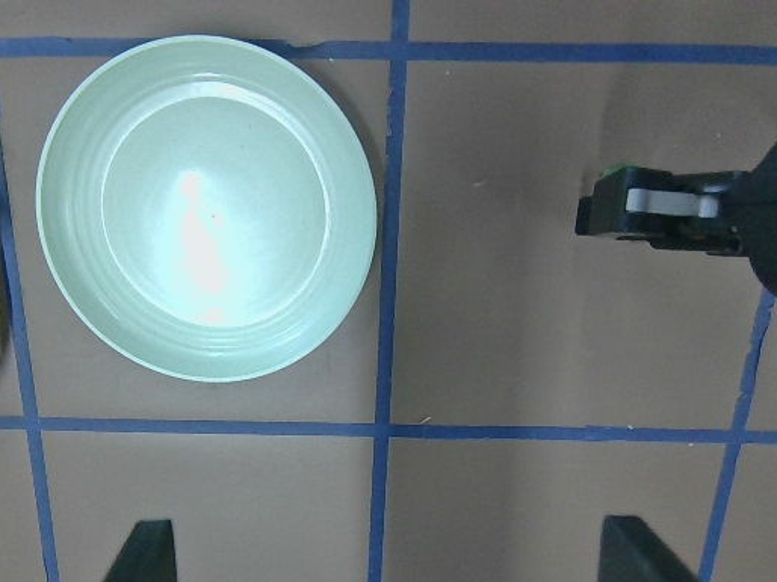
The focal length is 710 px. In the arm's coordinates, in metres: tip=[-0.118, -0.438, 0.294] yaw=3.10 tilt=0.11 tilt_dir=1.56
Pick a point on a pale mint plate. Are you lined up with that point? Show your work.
Pale mint plate: pixel (207, 210)
Spot straight below the gripper: (362, 280)
Offset right in the image ≈ -0.093 m
Offset up in the image ≈ 0.040 m
Image right, in the arm's axes = (cos(yaw), sin(yaw)) = (cos(3.10), sin(3.10)) = (-0.999, 0.042)
Image up, in the arm's axes = (-sin(yaw), cos(yaw)) = (-0.042, -0.999)
Move = offset right × image right + offset up × image up = -0.093 × (-0.999, 0.042) + 0.040 × (-0.042, -0.999) = (0.091, -0.044) m
Target = tip + move = (-0.118, -0.438) + (0.091, -0.044) = (-0.027, -0.482) m
Distance to move = √(0.091² + (-0.044)²) = 0.101 m
Lined up (within 0.02 m)? 0.101 ≥ 0.02, so no
